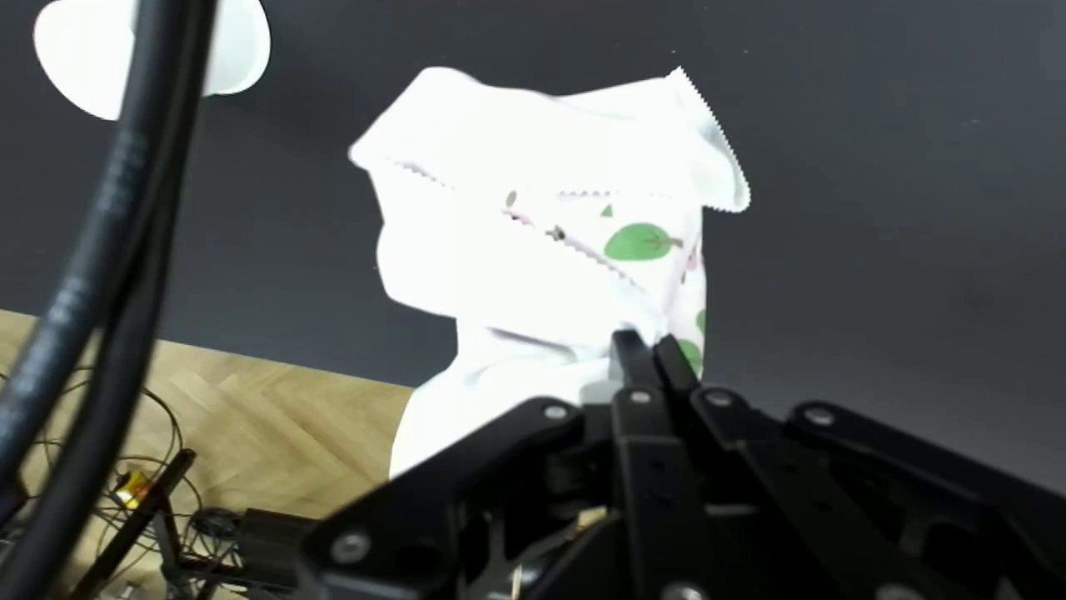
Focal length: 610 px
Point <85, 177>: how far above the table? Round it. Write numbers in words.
Zero centimetres
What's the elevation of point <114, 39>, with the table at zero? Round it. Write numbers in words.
Eleven centimetres
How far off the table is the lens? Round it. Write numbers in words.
Forty-three centimetres
